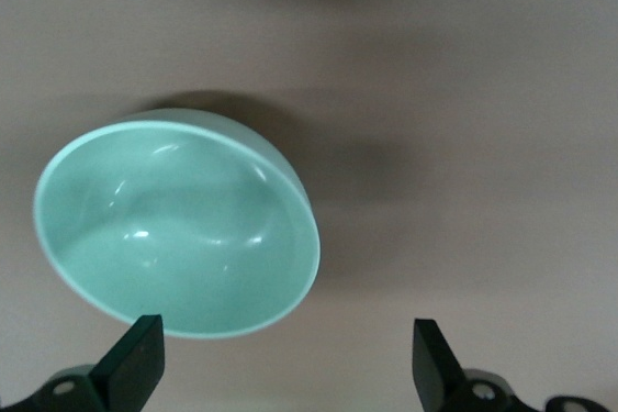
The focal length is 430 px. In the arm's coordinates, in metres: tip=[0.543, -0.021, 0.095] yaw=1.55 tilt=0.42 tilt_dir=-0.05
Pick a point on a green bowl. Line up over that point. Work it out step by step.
Green bowl: pixel (171, 213)
Going straight down, the gripper lands at: (299, 221)
Offset right in the picture ≈ -0.075 m
Offset up in the picture ≈ -0.010 m
Picture right, in the arm's axes = (cos(yaw), sin(yaw)) = (cos(1.55), sin(1.55)) = (0.021, 1.000)
Picture up, in the arm's axes = (-sin(yaw), cos(yaw)) = (-1.000, 0.021)
Move = offset right × picture right + offset up × picture up = -0.075 × (0.021, 1.000) + (-0.010) × (-1.000, 0.021) = (0.008, -0.075) m
Target = tip + move = (0.543, -0.021) + (0.008, -0.075) = (0.551, -0.096) m
Distance to move = √(0.008² + (-0.075)²) = 0.075 m
Lined up before moving (within 0.02 m)? 0.075 ≥ 0.02, so no
